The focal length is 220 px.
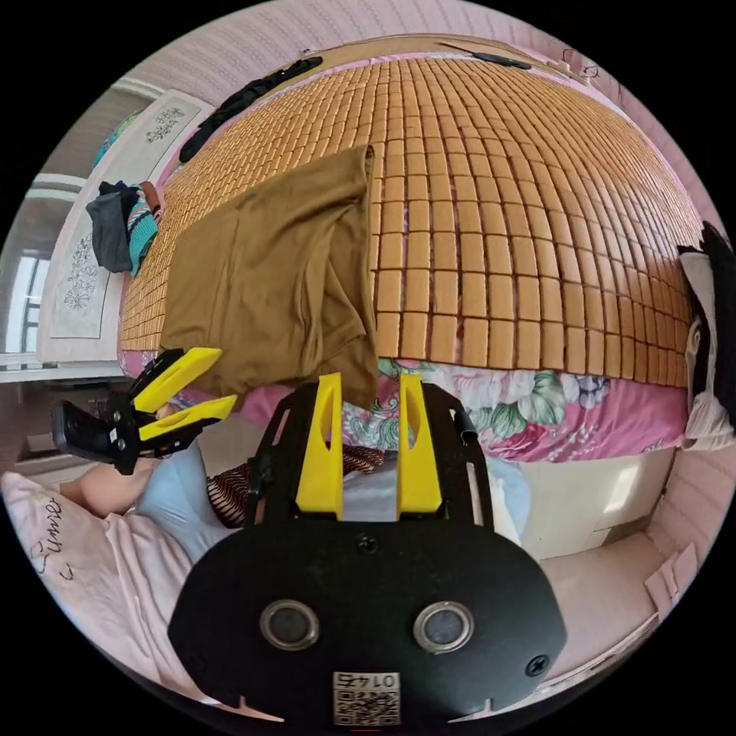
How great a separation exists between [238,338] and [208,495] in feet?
1.087

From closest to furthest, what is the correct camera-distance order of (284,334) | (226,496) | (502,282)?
(502,282) → (284,334) → (226,496)

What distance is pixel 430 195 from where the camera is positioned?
0.164 metres

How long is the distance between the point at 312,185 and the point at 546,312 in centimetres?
29.3

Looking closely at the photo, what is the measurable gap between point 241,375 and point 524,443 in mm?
308

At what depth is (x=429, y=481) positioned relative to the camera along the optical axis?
0.064 metres

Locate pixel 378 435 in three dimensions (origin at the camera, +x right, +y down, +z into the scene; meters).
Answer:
(0.007, 0.054, 0.190)

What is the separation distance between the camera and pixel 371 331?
0.179 meters

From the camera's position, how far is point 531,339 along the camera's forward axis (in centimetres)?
14.4

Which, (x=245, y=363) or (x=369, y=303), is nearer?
(x=369, y=303)

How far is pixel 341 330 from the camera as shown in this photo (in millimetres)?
189

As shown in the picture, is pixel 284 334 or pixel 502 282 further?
pixel 284 334

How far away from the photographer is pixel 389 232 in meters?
0.175

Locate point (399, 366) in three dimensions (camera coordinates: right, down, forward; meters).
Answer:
(0.024, -0.008, 0.180)

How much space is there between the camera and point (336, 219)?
0.189 meters

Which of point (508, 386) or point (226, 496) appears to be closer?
point (508, 386)

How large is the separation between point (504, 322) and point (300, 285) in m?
0.192

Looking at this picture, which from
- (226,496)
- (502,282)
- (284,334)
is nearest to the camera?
(502,282)

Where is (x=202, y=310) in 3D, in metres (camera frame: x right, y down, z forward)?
(-0.256, -0.099, 0.263)

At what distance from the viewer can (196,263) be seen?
27.8 cm

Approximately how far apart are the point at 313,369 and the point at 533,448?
0.216 meters

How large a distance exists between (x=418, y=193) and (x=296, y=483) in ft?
0.809

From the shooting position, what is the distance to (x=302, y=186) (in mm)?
207
